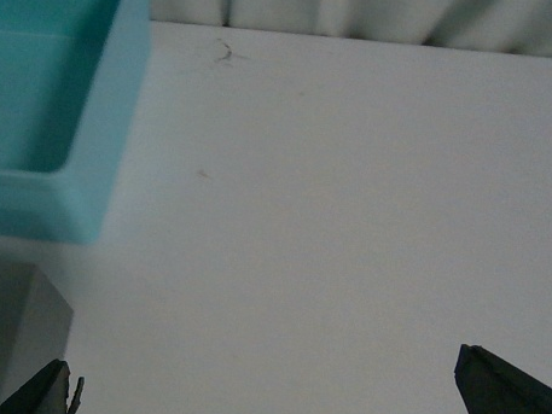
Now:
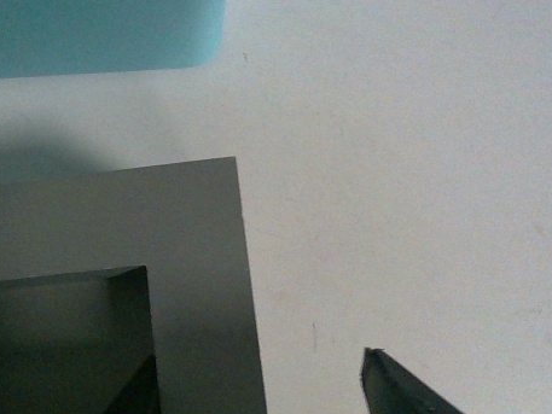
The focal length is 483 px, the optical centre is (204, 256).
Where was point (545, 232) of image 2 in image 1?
[238, 364]
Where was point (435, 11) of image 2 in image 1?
[212, 242]
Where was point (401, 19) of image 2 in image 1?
[194, 243]
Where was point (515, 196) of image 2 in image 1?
[227, 343]
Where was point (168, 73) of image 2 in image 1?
[71, 248]
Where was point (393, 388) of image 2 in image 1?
on the gripper
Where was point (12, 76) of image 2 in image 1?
out of view
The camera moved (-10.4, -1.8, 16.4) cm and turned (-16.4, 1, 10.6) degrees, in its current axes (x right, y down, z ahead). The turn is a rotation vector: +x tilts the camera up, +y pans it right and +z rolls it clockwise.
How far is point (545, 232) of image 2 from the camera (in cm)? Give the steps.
Match in image 1: (238, 364)
Lens distortion: small
With the camera's turn undone = (238, 364) rotated by (16.4, -1, -10.6) degrees = (235, 218)
Disparity in x = 235 − 545 = -310 px
Pixels from centre = 235 − 204 = 31 px
Depth = (focal length × move right − pixels from centre × move ahead) / disparity = (483 × (-10.4) − 31 × 16.4) / (-310) = (-5023.2 − 508.4) / (-310) = -5531.6 / (-310) = 17.8 cm
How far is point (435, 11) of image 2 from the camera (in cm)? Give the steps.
Match in image 1: (212, 242)
Lens distortion: small
With the camera's turn undone = (212, 242) rotated by (16.4, -1, -10.6) degrees = (188, 99)
Disparity in x = 188 − 435 = -247 px
Pixels from centre = 188 − 204 = -16 px
Depth = (focal length × move right − pixels from centre × move ahead) / disparity = (483 × (-10.4) − (-16) × 16.4) / (-247) = (-5023.2 − (-262.4)) / (-247) = -4760.8 / (-247) = 19.3 cm
